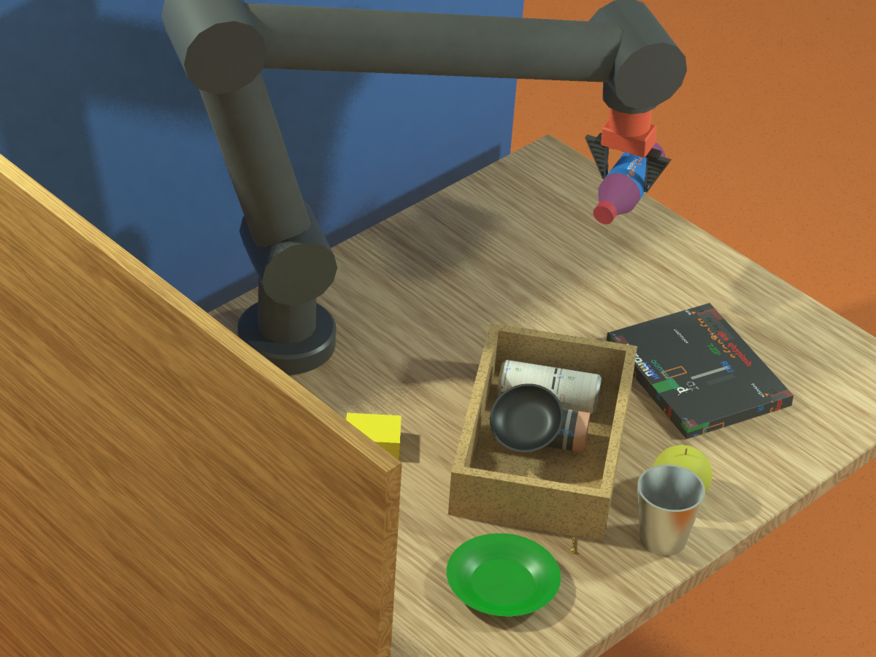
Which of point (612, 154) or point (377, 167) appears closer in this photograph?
point (377, 167)

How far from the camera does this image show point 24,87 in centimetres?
282.9

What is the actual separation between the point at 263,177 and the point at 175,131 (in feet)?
0.786

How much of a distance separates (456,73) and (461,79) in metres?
0.582

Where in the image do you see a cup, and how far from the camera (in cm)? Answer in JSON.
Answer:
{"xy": [668, 507], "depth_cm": 288.3}

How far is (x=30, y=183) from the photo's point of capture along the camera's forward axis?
98.63 inches

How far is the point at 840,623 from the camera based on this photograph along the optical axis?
12.160 ft

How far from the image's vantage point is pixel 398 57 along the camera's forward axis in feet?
9.300

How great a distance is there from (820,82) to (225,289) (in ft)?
6.668

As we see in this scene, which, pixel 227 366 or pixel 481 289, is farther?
pixel 481 289

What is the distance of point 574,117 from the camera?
188.34 inches

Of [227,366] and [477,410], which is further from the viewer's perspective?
[477,410]

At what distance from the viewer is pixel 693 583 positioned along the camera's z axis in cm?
284.6

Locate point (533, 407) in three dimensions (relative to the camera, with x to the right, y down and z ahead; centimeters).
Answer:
(12.4, 10.3, 296.1)

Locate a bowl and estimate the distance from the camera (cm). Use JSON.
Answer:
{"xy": [526, 417], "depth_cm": 295.7}

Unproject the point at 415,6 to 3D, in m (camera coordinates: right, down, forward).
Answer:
(-0.032, -0.466, 3.300)

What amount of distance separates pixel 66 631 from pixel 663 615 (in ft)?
3.761

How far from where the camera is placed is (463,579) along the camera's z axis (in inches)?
109.87

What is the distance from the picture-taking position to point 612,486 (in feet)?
9.509
